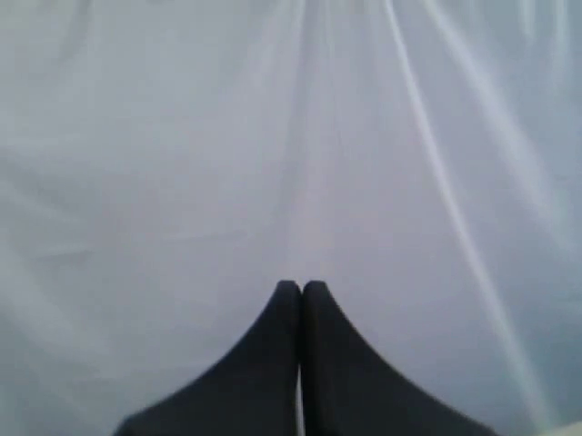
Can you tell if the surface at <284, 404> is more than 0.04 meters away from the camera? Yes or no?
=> yes
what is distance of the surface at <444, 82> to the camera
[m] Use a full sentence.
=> The z-distance from the camera to the surface at <444, 82> is 0.395 meters.
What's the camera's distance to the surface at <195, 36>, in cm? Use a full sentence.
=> The surface at <195, 36> has a depth from the camera of 38.6 centimeters.
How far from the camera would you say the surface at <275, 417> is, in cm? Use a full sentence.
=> The range from the camera to the surface at <275, 417> is 5.7 centimeters.
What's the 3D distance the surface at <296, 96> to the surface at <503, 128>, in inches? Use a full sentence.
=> Measured point to point, the surface at <296, 96> and the surface at <503, 128> are 7.2 inches apart.
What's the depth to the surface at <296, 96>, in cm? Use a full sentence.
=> In camera coordinates, the surface at <296, 96> has a depth of 38.3 centimeters.
